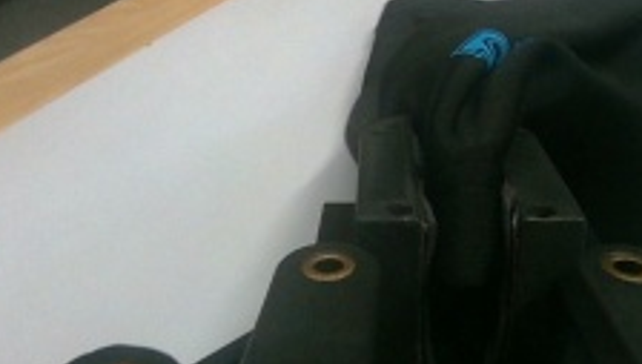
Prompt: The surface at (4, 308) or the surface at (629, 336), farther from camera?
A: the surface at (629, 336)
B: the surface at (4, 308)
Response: B: the surface at (4, 308)

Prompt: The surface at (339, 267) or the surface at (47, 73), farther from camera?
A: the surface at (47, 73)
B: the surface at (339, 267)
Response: A: the surface at (47, 73)

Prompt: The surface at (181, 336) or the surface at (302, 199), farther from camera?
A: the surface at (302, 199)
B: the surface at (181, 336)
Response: A: the surface at (302, 199)

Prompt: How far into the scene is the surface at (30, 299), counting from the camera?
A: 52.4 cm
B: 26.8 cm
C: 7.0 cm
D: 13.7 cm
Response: B: 26.8 cm

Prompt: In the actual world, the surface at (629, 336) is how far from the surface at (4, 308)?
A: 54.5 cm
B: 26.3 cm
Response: B: 26.3 cm

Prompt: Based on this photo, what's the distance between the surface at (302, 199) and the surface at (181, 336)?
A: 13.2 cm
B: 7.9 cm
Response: B: 7.9 cm

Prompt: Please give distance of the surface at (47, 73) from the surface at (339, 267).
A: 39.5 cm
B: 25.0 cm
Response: A: 39.5 cm

